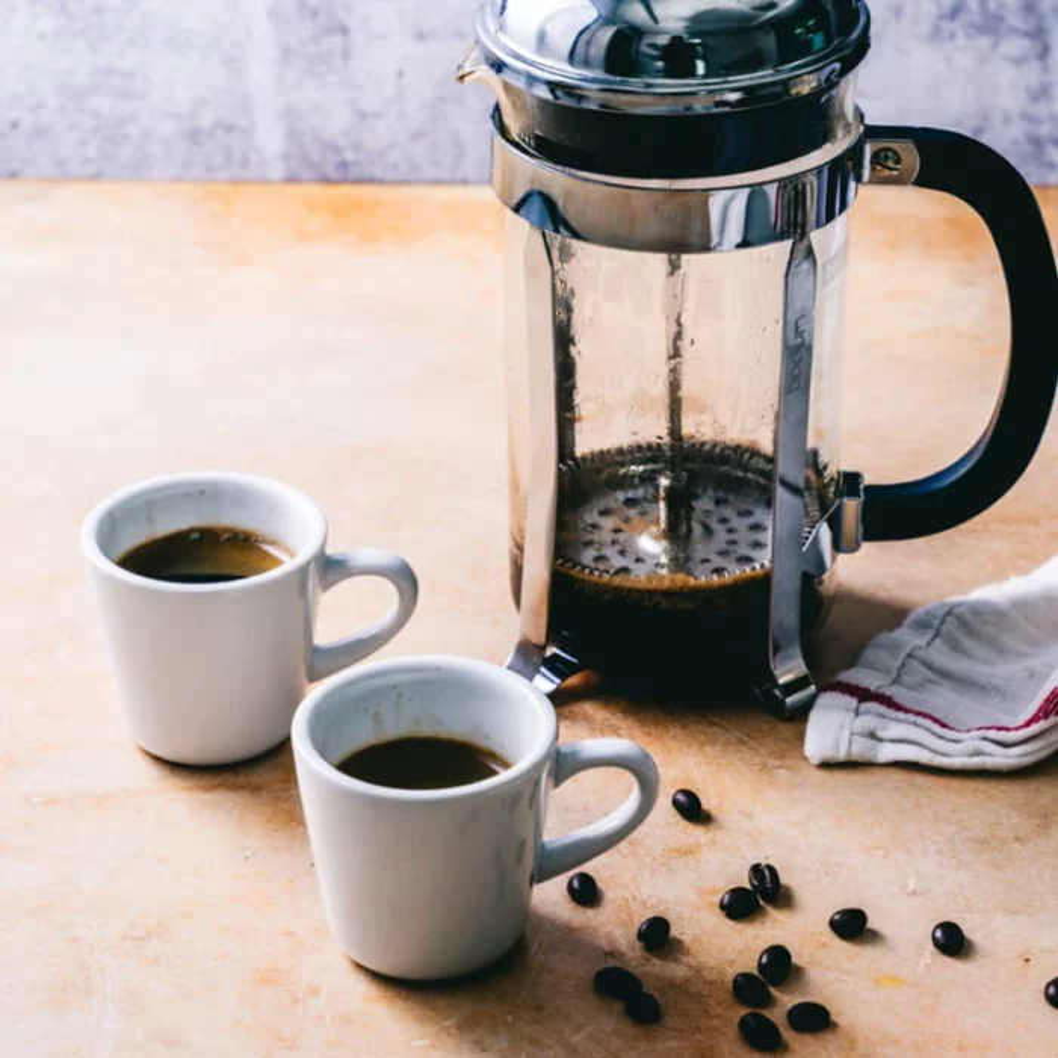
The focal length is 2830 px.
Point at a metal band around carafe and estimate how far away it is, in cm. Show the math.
Location: (677, 201)
Opposite edges: (499, 198), (853, 201)
Apparent size = √((853 − 499)² + (201 − 198)²) = 354 px
Actual size ≈ 9.8 cm
Distance from the camera = focal length × actual size ÷ apparent size = 2830 × 9.8 ÷ 354 = 78.3 cm
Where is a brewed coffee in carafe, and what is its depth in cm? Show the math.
Location: (668, 561)
Opposite edges: (511, 561), (822, 576)
Apparent size = √((822 − 511)² + (576 − 561)²) = 311 px
Actual size ≈ 9.4 cm
Distance from the camera = focal length × actual size ÷ apparent size = 2830 × 9.4 ÷ 311 = 85.5 cm
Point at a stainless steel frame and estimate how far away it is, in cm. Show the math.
Location: (688, 235)
Opposite edges: (679, 185), (774, 711)
Apparent size = √((774 − 679)² + (711 − 185)²) = 535 px
Actual size ≈ 15.2 cm
Distance from the camera = focal length × actual size ÷ apparent size = 2830 × 15.2 ÷ 535 = 80.4 cm
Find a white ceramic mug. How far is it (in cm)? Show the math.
Location: (443, 836)
Opposite edges: (331, 930), (549, 703)
Apparent size = √((549 − 331)² + (930 − 703)²) = 315 px
Actual size ≈ 8.2 cm
Distance from the camera = focal length × actual size ÷ apparent size = 2830 × 8.2 ÷ 315 = 73.7 cm
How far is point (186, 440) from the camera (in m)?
1.016
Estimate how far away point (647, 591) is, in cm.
83.7
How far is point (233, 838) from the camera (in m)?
0.801
